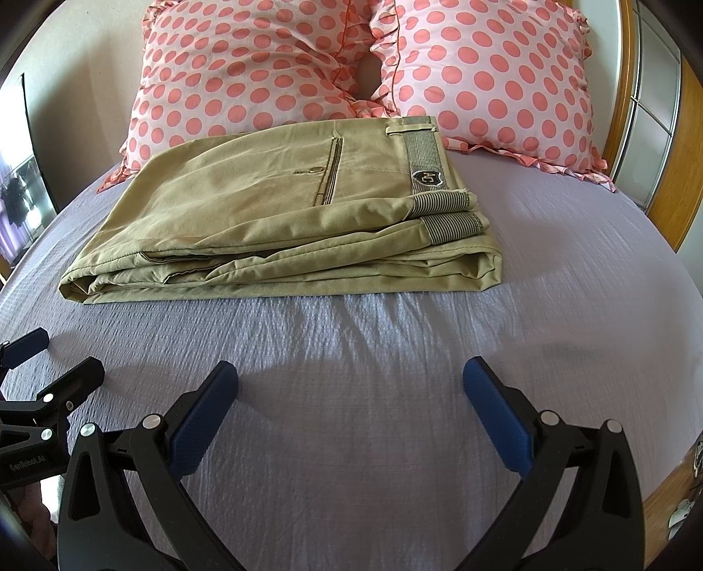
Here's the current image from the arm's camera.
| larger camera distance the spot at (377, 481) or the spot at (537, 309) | the spot at (537, 309) |
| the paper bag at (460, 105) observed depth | no paper bag in view |
